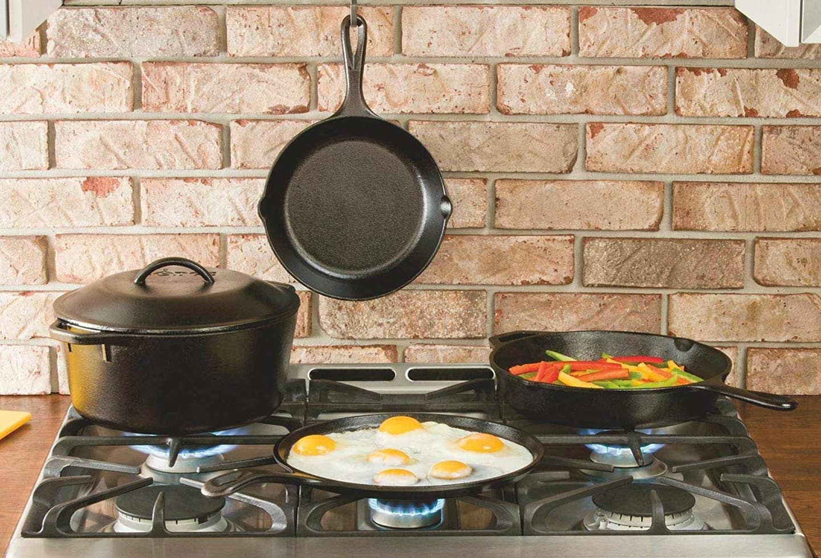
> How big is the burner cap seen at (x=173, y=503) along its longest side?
10 cm.
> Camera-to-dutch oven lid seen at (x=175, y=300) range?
139 cm.
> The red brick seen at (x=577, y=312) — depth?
176 cm.
